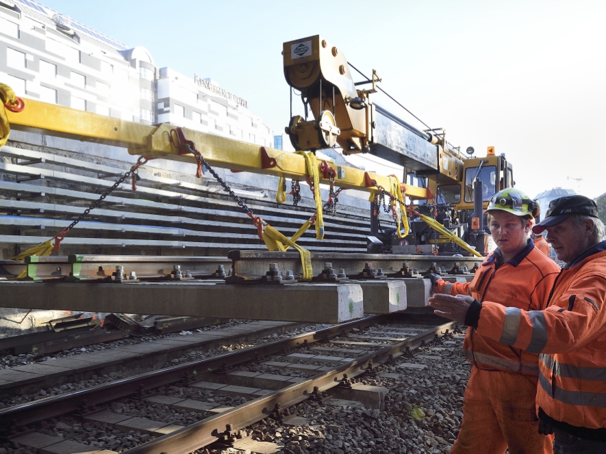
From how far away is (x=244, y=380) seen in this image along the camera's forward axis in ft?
18.2

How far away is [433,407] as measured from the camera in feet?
15.7

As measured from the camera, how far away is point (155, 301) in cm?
399

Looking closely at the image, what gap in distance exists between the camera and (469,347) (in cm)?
297

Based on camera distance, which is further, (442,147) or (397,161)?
(442,147)

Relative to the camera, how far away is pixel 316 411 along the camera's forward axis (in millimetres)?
4608

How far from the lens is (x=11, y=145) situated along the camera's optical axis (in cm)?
856

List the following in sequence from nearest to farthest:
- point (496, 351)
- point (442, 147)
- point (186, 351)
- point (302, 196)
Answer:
point (496, 351) → point (186, 351) → point (442, 147) → point (302, 196)

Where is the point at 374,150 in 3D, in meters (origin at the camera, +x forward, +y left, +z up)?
(7.51, -1.08, 1.15)

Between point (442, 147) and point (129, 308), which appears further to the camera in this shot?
point (442, 147)

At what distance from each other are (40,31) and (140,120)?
10.8 meters

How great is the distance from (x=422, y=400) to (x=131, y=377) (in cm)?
300

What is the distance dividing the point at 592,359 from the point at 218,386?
400 cm

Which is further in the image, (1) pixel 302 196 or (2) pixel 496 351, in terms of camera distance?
(1) pixel 302 196

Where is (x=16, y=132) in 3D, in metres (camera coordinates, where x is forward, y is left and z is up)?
(8.45, 5.07, 1.68)

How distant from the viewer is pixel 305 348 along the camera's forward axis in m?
7.37

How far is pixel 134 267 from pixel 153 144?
4.51 ft

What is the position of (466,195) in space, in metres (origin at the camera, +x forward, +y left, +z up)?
(11.69, -3.79, 0.74)

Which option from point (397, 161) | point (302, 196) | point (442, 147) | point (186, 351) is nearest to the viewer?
point (186, 351)

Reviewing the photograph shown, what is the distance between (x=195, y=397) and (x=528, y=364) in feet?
11.3

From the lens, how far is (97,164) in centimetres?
989

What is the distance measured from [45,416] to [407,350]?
482cm

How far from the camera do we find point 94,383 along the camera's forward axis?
5386 millimetres
